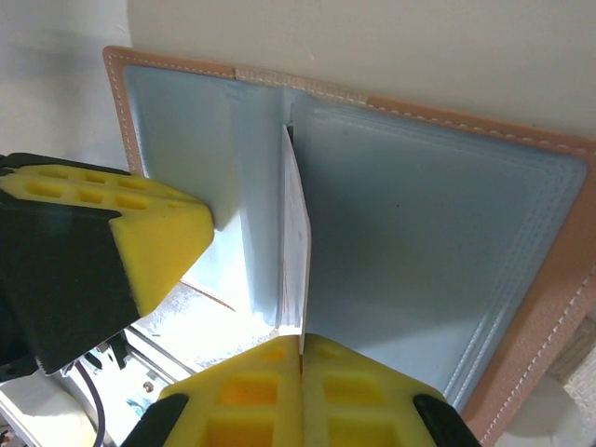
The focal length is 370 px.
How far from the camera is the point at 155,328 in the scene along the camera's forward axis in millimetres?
242

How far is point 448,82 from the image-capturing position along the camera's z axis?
78 mm

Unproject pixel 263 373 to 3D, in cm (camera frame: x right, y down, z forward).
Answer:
(-0.6, 2.9, 7.1)

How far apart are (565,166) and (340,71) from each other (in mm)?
53

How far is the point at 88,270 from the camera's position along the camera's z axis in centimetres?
10.5

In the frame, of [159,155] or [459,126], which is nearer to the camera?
[459,126]

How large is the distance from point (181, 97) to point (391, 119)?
72 millimetres

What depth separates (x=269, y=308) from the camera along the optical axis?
0.148m

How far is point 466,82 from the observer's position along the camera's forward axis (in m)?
0.076

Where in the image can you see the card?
(296,234)

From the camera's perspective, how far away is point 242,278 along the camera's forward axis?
0.151m

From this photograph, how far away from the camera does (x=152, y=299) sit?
0.387ft

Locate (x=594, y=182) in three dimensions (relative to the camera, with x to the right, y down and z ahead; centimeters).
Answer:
(5.6, -0.8, 6.8)

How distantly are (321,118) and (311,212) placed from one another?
0.030 meters

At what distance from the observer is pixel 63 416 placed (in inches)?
20.69

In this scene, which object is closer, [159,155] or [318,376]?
[318,376]

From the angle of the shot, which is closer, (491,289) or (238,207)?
(491,289)
